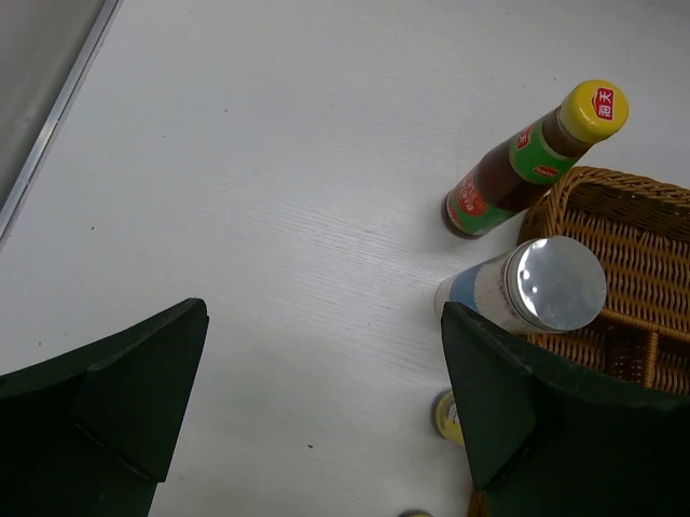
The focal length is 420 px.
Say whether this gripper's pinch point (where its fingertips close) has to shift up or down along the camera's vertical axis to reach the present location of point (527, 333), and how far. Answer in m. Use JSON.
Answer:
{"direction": "down", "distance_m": 0.028}

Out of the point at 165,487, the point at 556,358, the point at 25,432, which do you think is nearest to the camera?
the point at 25,432

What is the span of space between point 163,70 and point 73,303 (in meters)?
0.238

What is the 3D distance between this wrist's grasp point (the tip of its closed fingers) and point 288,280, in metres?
0.237

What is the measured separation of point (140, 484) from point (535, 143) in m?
0.266

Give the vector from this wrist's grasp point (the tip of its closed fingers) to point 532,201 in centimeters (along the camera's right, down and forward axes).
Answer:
(14.7, -6.1, 15.5)

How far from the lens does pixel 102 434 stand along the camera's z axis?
0.282ft

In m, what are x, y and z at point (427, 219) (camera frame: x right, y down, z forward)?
(0.087, -0.042, 0.406)

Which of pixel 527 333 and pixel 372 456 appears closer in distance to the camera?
pixel 527 333

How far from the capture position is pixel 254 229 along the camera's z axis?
39.0 cm

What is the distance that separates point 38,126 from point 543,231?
1.633 feet

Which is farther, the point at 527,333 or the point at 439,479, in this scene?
the point at 439,479

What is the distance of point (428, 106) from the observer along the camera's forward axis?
431mm

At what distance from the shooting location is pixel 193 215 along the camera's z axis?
388 millimetres

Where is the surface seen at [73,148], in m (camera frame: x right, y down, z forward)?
(-0.247, -0.108, 0.393)

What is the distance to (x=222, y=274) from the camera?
0.380 metres

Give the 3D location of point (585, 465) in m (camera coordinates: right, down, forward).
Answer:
(0.038, 0.031, 0.063)

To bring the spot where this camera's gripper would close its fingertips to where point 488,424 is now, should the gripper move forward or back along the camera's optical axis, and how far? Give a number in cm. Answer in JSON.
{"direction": "back", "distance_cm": 4.7}

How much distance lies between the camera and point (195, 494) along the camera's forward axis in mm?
342

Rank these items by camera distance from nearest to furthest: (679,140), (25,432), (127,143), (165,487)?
(25,432) → (165,487) → (127,143) → (679,140)

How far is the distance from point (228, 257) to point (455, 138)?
0.830 feet

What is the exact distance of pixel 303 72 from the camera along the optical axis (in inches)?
16.78

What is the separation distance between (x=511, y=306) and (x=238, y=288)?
0.230m

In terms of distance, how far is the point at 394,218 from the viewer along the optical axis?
403 mm

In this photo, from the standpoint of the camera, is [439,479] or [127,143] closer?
[439,479]

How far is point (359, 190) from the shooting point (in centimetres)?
40.6

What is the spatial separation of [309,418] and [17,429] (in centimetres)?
31.8
